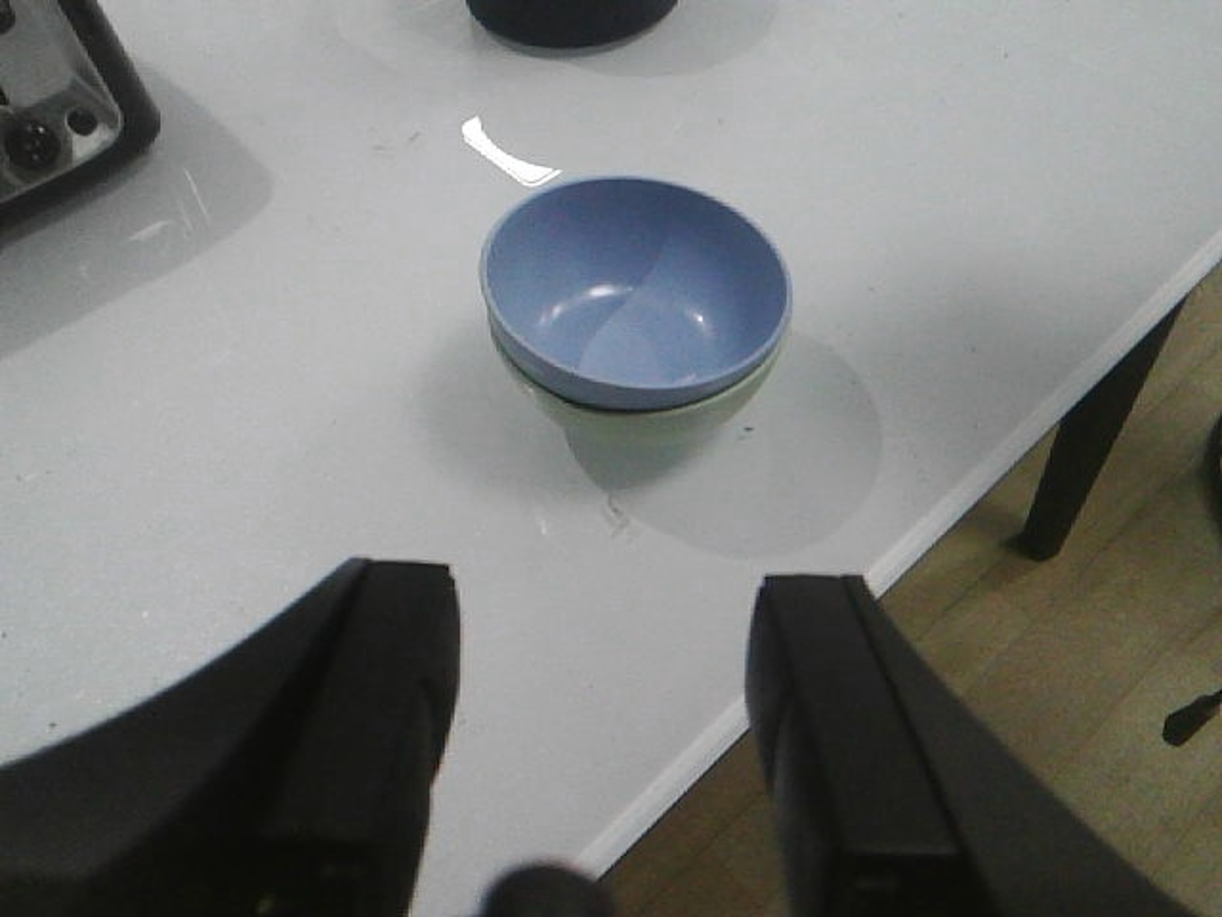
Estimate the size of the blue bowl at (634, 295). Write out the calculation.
Physical size ≈ 13.0 cm
Opposite edges: (485, 294), (789, 294)
Apparent size = 789 - 485 = 304 px
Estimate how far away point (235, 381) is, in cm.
47.1
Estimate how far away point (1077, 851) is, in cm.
7.0
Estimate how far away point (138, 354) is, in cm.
48.7
